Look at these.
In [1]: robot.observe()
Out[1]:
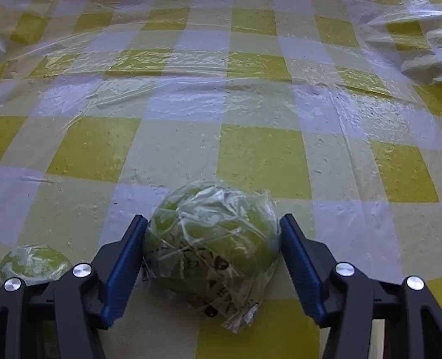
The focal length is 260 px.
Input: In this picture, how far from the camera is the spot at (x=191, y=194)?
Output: 4.1 inches
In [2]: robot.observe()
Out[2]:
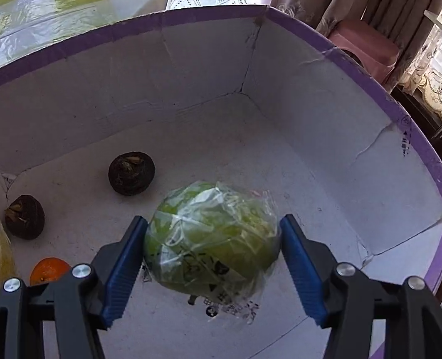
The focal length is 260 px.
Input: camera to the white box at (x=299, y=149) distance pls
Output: 10.0 inches
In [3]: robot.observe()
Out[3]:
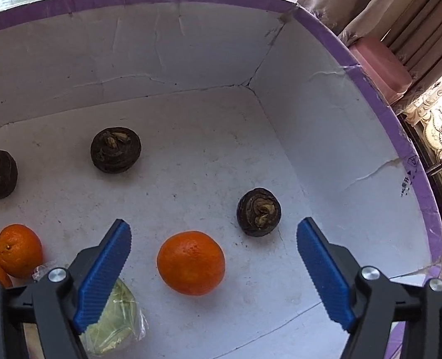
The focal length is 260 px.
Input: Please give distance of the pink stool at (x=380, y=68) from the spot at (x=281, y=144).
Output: 32.3 inches
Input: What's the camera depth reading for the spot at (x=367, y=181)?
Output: 7.0 inches
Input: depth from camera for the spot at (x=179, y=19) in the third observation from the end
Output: 11.0 inches
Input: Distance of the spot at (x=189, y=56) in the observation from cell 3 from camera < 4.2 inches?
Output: nope
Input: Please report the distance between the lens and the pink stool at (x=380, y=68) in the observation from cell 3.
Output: 29.6 inches
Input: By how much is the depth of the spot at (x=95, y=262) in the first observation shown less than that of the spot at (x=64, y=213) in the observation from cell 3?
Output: 3.4 inches
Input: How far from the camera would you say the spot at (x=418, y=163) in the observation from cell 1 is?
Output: 6.3 inches
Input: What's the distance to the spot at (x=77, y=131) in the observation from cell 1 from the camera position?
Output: 6.5 inches
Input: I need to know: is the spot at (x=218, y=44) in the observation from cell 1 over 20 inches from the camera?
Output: nope
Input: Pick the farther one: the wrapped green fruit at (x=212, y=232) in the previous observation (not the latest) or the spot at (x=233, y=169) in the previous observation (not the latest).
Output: the spot at (x=233, y=169) in the previous observation (not the latest)
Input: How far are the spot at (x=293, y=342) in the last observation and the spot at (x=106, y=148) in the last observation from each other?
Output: 8.5 inches
